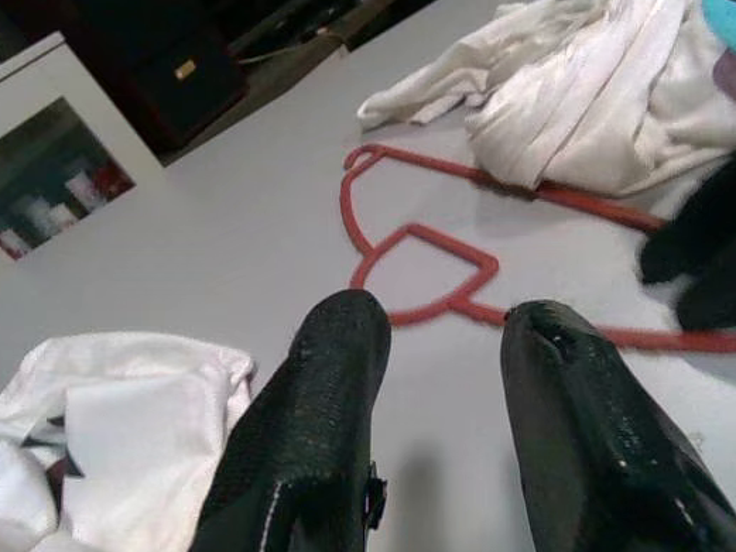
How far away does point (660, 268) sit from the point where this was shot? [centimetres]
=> 20.7 centimetres.
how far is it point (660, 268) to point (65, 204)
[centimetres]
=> 111.1 centimetres.
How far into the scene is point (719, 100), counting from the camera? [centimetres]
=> 24.5 centimetres.
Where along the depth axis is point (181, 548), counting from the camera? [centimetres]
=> 21.8 centimetres.
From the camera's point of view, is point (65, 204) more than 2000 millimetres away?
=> Nope.
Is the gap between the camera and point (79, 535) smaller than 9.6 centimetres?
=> Nope.
